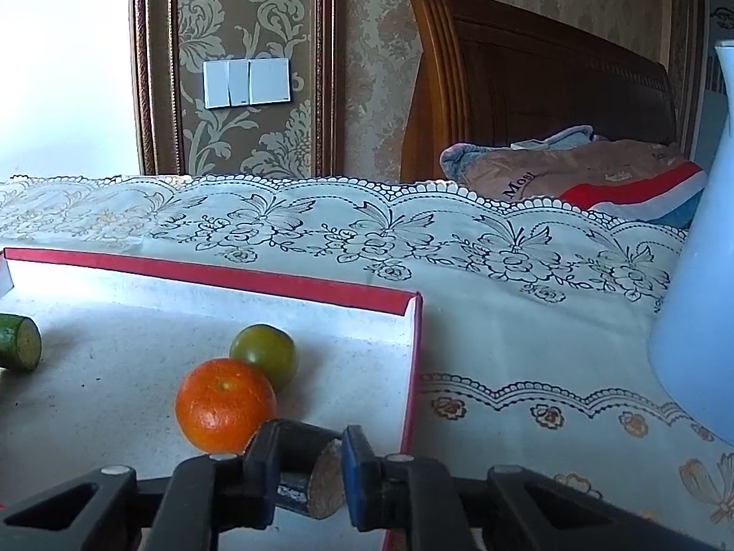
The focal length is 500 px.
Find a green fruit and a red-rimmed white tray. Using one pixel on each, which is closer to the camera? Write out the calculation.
Green fruit: at (260, 345), depth: about 23.2 cm
Red-rimmed white tray: at (124, 327), depth: about 29.7 cm
Comparison: 23.2 < 29.7
Closer to the camera: green fruit
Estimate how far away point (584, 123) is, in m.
1.339
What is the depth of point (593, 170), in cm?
103.8
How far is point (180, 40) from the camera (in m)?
0.745
